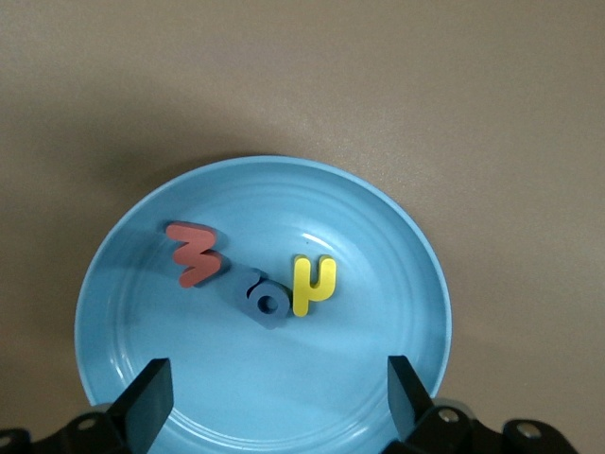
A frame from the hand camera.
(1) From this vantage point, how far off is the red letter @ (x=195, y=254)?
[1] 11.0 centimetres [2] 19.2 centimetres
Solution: 2
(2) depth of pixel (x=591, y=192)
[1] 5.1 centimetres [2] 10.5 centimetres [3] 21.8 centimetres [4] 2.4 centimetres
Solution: 3
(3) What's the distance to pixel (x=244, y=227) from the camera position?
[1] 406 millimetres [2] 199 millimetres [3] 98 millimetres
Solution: 2
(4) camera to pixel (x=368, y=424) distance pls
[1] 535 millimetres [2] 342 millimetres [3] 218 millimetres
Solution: 3
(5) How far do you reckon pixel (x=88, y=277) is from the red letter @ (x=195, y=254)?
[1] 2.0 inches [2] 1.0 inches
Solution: 1
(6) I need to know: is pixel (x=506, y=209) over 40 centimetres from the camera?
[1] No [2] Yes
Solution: 1
